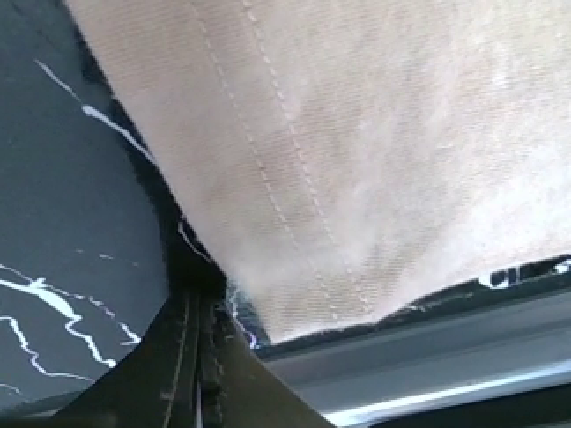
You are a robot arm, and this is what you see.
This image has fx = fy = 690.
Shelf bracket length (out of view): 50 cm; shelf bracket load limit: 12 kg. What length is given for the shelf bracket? 50 cm
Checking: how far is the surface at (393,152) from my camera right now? 0.12 m
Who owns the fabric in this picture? The photo doesn't show who owns it, so I can't tell.
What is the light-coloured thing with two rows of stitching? A piece of tan cloth
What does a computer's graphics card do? It processes and produces the images that are shown on the screen.
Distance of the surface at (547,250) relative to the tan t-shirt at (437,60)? 0.06 m
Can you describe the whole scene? A piece of tan fabric with a stitched edge covers much of the view, lying over a dark surface marked with white, jagged, lightning-like lines. A shiny grey bar runs along the lower right, and dark gripper parts show at the bottom.
